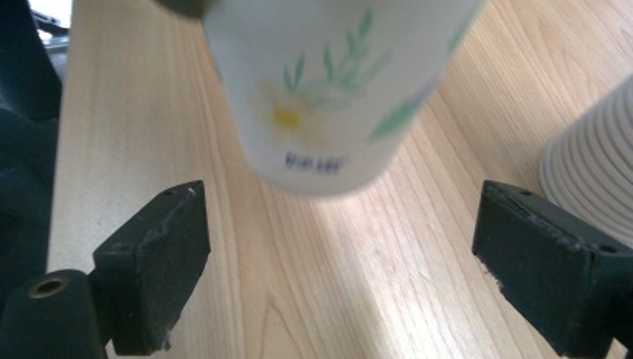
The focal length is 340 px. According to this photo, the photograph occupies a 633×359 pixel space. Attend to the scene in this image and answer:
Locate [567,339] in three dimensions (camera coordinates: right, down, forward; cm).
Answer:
(4.9, 3.1, 6.7)

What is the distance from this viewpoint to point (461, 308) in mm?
156

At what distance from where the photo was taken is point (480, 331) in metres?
0.152

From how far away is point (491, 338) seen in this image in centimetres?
15.1

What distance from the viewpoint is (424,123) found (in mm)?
204

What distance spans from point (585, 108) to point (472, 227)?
120 millimetres

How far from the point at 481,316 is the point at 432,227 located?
1.79 inches

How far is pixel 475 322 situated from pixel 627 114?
108 mm

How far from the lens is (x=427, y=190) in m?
0.183

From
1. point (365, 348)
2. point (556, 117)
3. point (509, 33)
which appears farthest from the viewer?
point (509, 33)

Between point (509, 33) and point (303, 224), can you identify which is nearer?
point (303, 224)

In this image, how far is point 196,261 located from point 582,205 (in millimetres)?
179

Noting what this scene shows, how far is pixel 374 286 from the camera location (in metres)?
0.159

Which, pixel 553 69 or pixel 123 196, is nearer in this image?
pixel 123 196

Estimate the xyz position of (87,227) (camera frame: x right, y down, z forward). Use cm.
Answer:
(-11.6, 2.4, 16.8)

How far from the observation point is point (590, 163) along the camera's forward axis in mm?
156

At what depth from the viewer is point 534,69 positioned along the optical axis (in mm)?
228

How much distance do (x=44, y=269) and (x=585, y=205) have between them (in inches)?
11.71

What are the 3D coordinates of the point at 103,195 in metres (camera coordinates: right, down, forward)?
(-0.113, 0.008, 0.176)

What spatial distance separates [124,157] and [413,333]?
0.574ft

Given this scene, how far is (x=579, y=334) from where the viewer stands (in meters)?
0.065

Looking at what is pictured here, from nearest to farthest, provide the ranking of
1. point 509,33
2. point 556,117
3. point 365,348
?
1. point 365,348
2. point 556,117
3. point 509,33

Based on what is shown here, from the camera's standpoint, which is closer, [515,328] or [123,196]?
[515,328]
